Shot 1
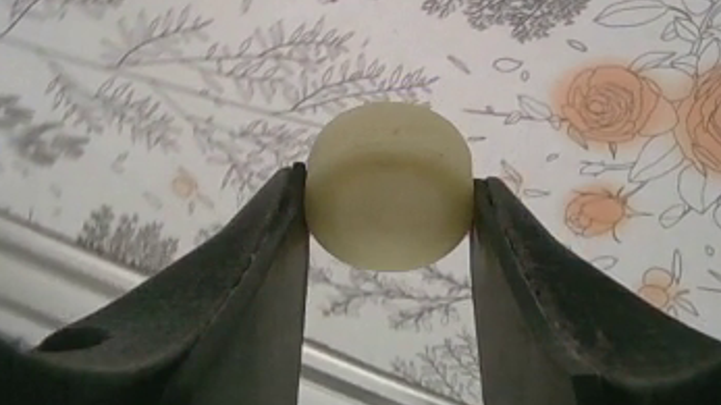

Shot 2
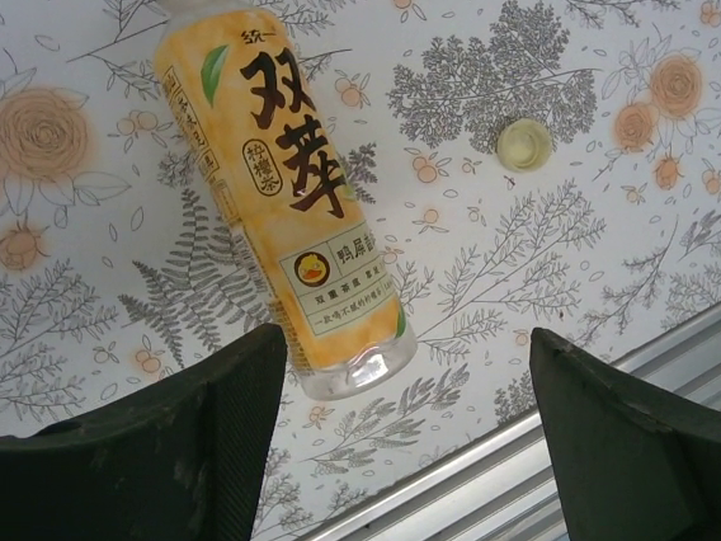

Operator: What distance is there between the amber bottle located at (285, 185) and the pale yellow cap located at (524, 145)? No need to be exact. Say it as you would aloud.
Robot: sixteen centimetres
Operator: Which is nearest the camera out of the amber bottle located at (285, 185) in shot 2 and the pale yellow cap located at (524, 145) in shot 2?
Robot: the amber bottle
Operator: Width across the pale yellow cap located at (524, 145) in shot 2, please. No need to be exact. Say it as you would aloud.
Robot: three centimetres
